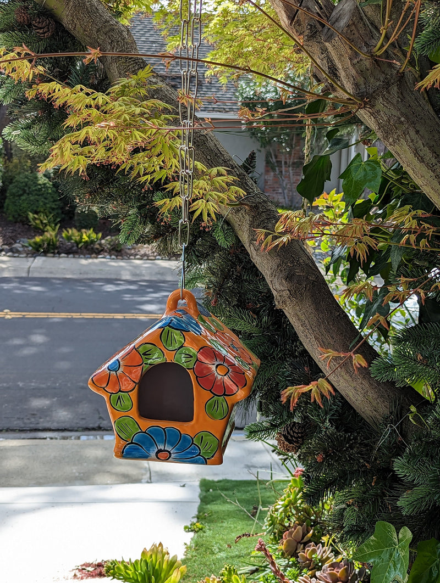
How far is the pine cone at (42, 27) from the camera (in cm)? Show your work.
Edges: (32, 26), (55, 26)
Actual size ≈ 7.9 cm
Size in pixels = 55 − 32 = 23 px
Focal length ≈ 550 px
Depth = focal length × actual size / size in pixels = 550 × 7.9 / 23 = 188.9 cm
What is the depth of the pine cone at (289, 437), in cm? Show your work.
Edges: (294, 421), (294, 453)
Actual size ≈ 10.7 cm
Size in pixels = 453 − 421 = 32 px
Depth = focal length × actual size / size in pixels = 550 × 10.7 / 32 = 183.9 cm
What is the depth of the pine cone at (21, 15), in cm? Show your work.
Edges: (22, 5), (23, 24)
Actual size ≈ 6.5 cm
Size in pixels = √((23 − 22)² + (24 − 5)²) = 19 px
Depth = focal length × actual size / size in pixels = 550 × 6.5 / 19 = 188.2 cm
